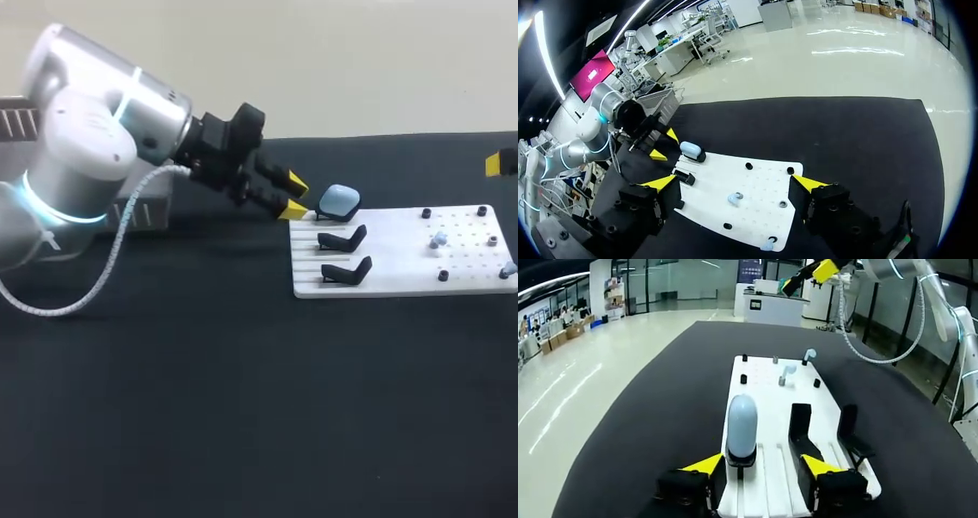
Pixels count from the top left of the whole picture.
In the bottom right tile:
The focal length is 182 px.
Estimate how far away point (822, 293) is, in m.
3.644
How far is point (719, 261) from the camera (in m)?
3.485
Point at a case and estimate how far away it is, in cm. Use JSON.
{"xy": [741, 429], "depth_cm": 13.4}
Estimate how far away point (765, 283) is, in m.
2.334
